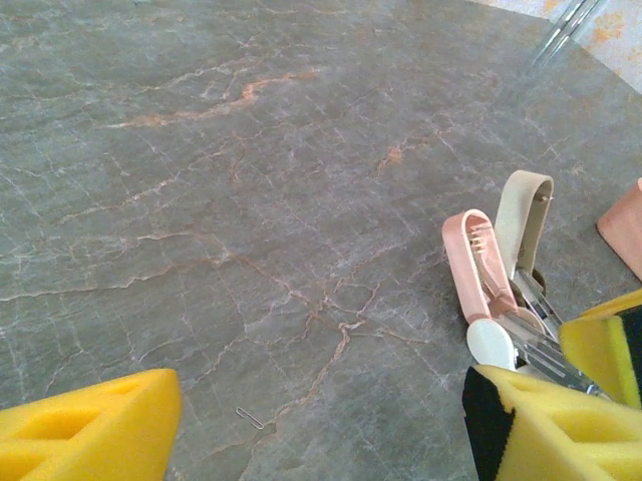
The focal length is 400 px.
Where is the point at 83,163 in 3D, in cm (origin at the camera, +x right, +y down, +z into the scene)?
(-11.6, -3.9, 19.6)

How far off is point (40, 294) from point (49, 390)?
0.128 ft

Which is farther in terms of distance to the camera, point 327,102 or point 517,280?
point 327,102

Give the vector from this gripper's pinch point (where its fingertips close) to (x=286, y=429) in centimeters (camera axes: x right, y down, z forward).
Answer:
(-1.3, 3.8, 5.8)

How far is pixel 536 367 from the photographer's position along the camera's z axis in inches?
7.35

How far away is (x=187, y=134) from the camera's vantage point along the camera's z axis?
0.23 metres

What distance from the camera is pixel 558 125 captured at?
423 millimetres

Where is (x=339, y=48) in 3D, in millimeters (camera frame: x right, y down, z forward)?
(22, -180, 367)

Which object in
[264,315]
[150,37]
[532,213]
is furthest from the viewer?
[150,37]

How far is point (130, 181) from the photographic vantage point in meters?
0.20

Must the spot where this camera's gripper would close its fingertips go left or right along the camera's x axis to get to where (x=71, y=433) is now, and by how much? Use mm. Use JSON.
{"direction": "left", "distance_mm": 47}

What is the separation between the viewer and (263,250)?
7.85 inches

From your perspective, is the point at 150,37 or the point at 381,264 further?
the point at 150,37

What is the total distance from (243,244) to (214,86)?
13.3cm

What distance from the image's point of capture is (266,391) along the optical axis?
158 millimetres

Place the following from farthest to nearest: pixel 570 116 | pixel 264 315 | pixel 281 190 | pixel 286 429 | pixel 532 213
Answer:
pixel 570 116 → pixel 281 190 → pixel 532 213 → pixel 264 315 → pixel 286 429

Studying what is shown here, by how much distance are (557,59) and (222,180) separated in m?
0.59

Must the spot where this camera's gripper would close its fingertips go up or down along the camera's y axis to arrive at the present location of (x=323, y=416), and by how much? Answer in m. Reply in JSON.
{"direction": "down", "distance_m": 0.036}

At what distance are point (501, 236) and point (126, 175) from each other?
19.5 cm

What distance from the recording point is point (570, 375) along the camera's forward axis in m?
0.18

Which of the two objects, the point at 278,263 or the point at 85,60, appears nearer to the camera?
the point at 278,263

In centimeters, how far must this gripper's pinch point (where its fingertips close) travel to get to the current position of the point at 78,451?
5.1

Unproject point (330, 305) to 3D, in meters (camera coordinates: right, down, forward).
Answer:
(0.007, 0.031, 0.192)

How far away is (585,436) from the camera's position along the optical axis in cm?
7.0

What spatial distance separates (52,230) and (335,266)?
0.13 metres

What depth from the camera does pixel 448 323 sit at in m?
0.21

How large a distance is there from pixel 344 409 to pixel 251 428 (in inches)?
1.56
